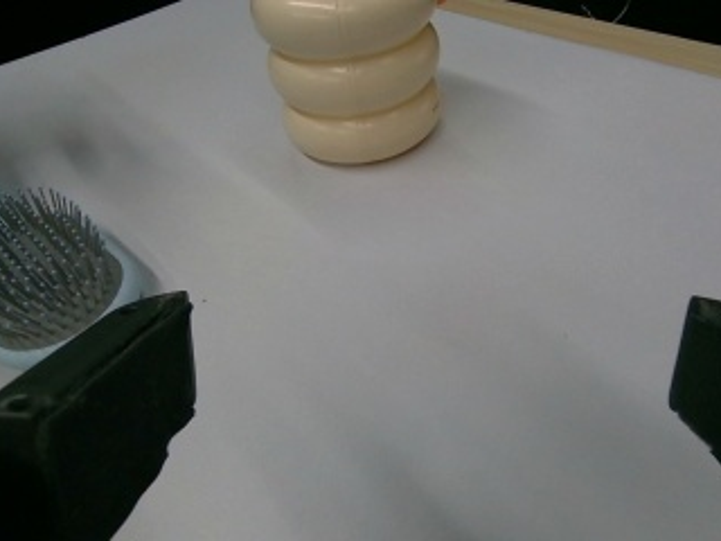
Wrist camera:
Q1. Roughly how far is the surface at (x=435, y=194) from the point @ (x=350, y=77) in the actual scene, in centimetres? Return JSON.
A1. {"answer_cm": 7.7}

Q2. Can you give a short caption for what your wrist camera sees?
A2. Hairbrush and cream ringed object on white table

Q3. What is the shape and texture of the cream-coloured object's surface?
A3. It is smooth and shiny, with rounded, bulging rings stacked on top of each other.

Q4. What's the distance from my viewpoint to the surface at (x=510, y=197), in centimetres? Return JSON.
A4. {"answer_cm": 26.1}

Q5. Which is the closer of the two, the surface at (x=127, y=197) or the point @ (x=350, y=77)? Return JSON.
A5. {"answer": "point @ (x=350, y=77)"}

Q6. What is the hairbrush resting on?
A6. The hairbrush is resting on a white surface.

